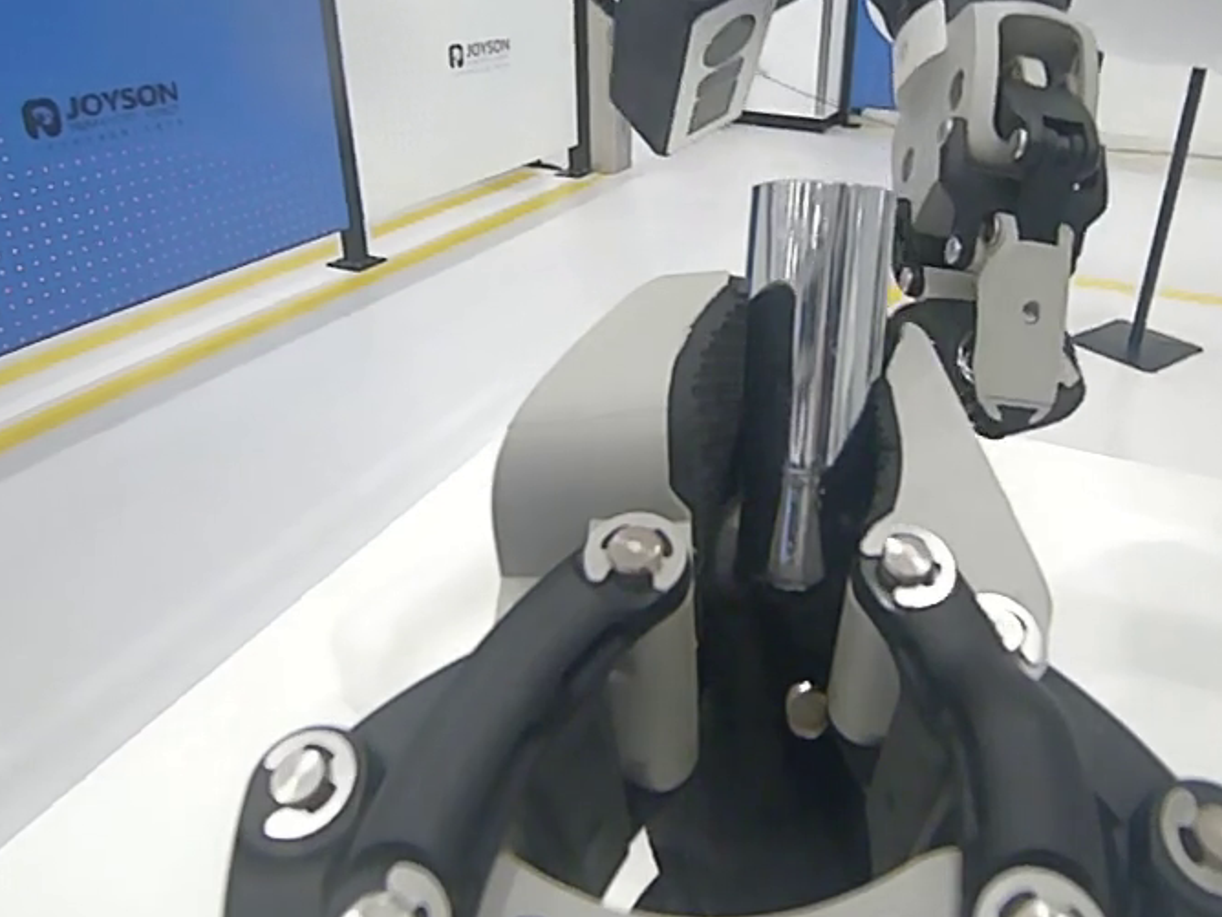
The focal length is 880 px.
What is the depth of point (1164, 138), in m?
4.849
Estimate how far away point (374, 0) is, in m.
2.770
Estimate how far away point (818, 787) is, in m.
0.109
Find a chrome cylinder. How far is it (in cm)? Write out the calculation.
Position in the image: (803, 361)
Edges: (806, 589), (821, 181)
Span in the image = sqrt((821 - 806)^2 + (589 - 181)^2) = 408 px
Physical span: about 4.8 cm
Depth = focal length * physical span / span in the image = 880 * 4.8 / 408 = 10.4 cm
